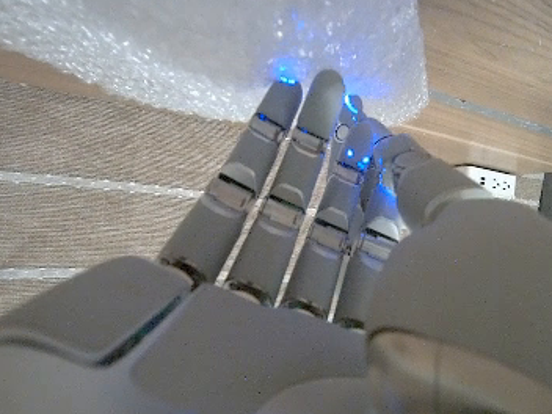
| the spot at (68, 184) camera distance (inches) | 19 |
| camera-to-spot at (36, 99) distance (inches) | 19 |
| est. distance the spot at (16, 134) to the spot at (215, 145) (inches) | 9 |
